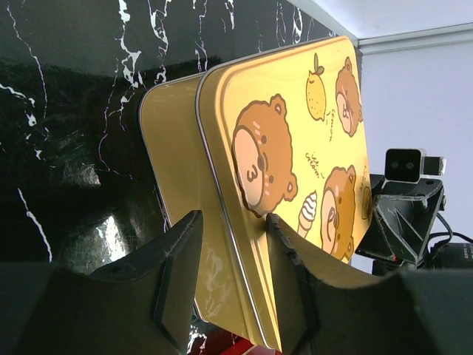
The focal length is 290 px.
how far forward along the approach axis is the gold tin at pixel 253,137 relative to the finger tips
Close to 2.0 centimetres.
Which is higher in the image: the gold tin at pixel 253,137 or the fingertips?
In the image, the gold tin at pixel 253,137 appears higher than the fingertips.
